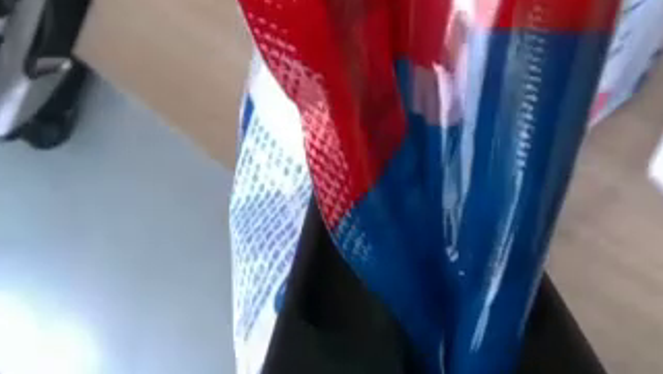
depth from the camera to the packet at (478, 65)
2.3 inches.
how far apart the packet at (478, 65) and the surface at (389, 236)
0.8 inches.
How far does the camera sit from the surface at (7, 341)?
77.8 inches.
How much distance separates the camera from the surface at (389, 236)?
2.8 inches.
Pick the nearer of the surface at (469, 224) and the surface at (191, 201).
The surface at (469, 224).
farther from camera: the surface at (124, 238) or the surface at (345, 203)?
The surface at (124, 238).
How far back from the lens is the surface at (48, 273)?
75.4 inches.
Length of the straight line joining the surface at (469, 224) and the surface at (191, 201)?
62.9 inches.
